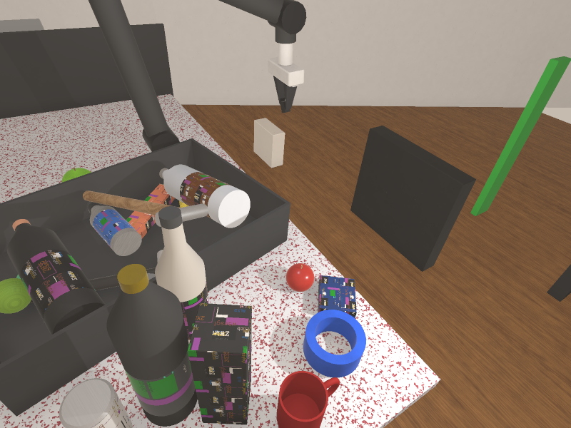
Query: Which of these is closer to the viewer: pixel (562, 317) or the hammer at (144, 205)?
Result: hammer at (144, 205)
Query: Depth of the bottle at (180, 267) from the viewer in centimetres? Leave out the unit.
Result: 52.5
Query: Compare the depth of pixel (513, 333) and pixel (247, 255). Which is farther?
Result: pixel (513, 333)
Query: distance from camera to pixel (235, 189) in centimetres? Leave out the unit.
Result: 76.3
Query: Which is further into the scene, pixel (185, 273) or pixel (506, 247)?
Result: pixel (506, 247)
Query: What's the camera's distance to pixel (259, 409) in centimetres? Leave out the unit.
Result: 58.3
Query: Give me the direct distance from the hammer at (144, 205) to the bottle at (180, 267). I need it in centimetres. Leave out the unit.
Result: 25.7
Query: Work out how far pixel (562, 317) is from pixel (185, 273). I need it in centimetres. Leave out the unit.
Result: 215.2
